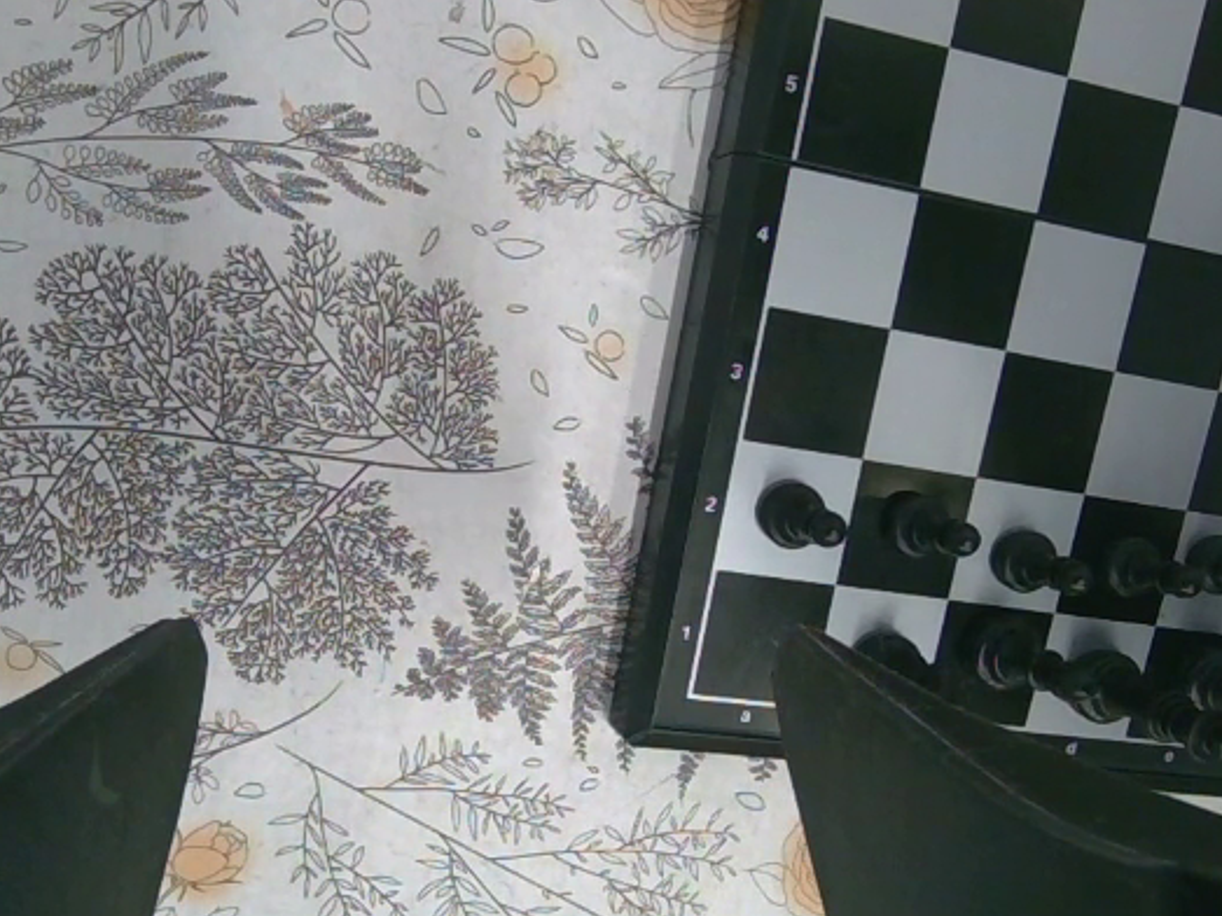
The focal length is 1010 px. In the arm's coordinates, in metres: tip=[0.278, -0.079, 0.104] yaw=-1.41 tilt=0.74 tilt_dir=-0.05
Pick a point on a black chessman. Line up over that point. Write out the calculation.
Black chessman: at (802, 524)
Going straight down, the gripper lands at: (424, 533)
Offset right in the picture ≈ 0.087 m
Offset up in the picture ≈ 0.004 m
Picture right, in the arm's axes = (cos(yaw), sin(yaw)) = (cos(-1.41), sin(-1.41)) = (0.160, -0.987)
Picture up, in the arm's axes = (-sin(yaw), cos(yaw)) = (0.987, 0.160)
Move = offset right * picture right + offset up * picture up = 0.087 * (0.160, -0.987) + 0.004 * (0.987, 0.160) = (0.018, -0.085) m
Target = tip + move = (0.278, -0.079) + (0.018, -0.085) = (0.296, -0.164) m
Length of the move = sqrt(0.018^2 + (-0.085)^2) = 0.087 m
Lined up already (within 0.02 m)? 0.087 >= 0.02, so no
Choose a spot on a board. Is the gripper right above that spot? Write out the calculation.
Board: at (1089, 297)
Going straight down, the gripper lands at: (424, 533)
Offset right in the picture ≈ 0.162 m
Offset up in the picture ≈ 0.058 m
Picture right, in the arm's axes = (cos(yaw), sin(yaw)) = (cos(-1.41), sin(-1.41)) = (0.160, -0.987)
Picture up, in the arm's axes = (-sin(yaw), cos(yaw)) = (0.987, 0.160)
Move = offset right * picture right + offset up * picture up = 0.162 * (0.160, -0.987) + 0.058 * (0.987, 0.160) = (0.083, -0.151) m
Target = tip + move = (0.278, -0.079) + (0.083, -0.151) = (0.361, -0.230) m
Length of the move = sqrt(0.083^2 + (-0.151)^2) = 0.172 m
Lined up (within 0.02 m)? 0.172 >= 0.02, so no
